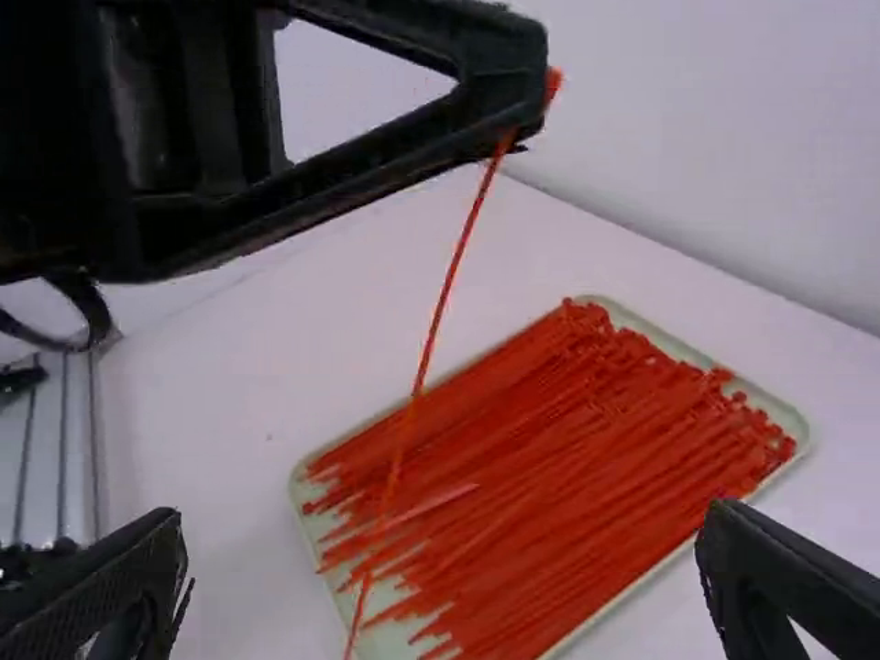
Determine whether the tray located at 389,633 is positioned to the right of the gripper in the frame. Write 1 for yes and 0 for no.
0

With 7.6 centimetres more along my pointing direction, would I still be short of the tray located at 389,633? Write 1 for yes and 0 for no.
1

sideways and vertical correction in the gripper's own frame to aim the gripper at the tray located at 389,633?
3.8 centimetres to the left, 27.8 centimetres down

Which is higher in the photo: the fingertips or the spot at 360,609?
the fingertips

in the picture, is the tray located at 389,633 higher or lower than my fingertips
lower

